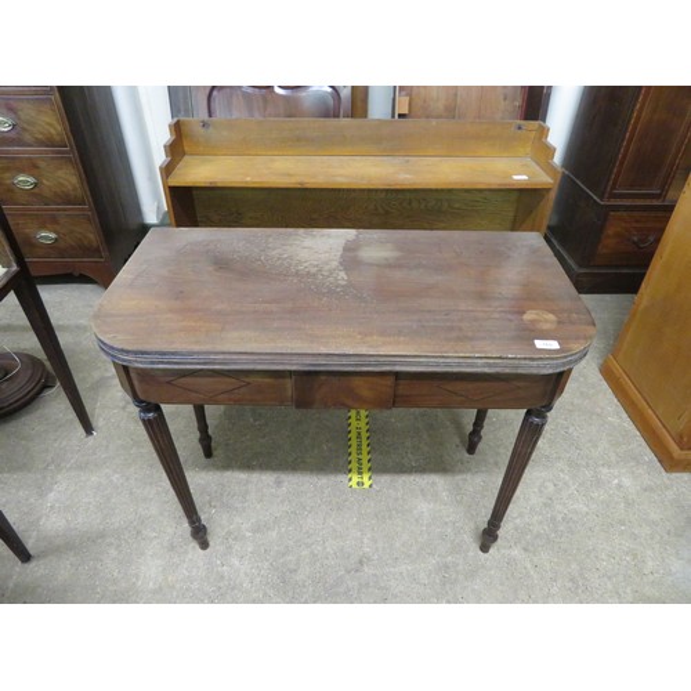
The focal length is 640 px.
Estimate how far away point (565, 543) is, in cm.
146.9
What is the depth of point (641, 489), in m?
1.598
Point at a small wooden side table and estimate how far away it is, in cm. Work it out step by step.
Location: (342, 328)
Edges: (97, 328), (590, 332)
Apparent size = √((590 - 97)² + (332 - 328)²) = 493 px
True size ≈ 86.7 cm
Depth = focal length × true size / apparent size = 640 × 86.7 / 493 = 112.6 cm
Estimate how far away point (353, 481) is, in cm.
160.3
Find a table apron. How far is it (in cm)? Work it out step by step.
Location: (339, 389)
Edges: (123, 384), (559, 393)
Apparent size = √((559 - 123)² + (393 - 384)²) = 436 px
True size ≈ 75.6 cm
Depth = focal length × true size / apparent size = 640 × 75.6 / 436 = 111.0 cm
